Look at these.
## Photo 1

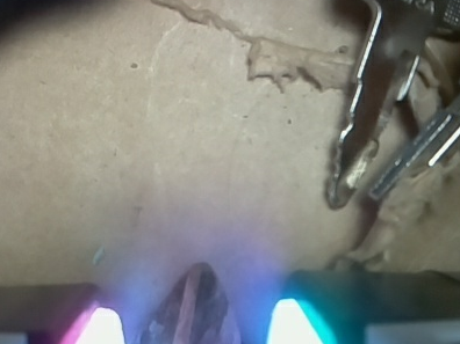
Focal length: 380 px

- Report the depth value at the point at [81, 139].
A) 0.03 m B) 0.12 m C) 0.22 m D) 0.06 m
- D
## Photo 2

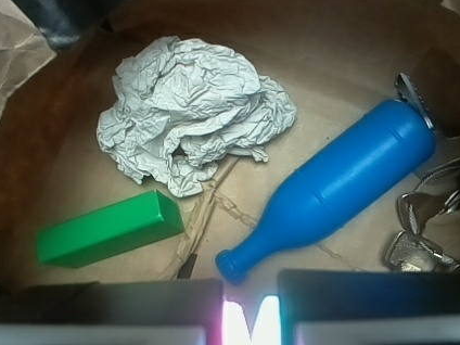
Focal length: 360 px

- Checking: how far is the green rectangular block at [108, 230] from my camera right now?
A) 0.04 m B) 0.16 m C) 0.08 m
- B
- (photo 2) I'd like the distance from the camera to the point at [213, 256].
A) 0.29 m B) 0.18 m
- B
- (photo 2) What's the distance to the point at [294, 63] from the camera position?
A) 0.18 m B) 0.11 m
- A
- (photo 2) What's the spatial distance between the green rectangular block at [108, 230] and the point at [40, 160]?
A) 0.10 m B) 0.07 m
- B
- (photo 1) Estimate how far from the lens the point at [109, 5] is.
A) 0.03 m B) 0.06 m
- B
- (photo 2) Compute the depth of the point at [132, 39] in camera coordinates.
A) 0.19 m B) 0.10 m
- A
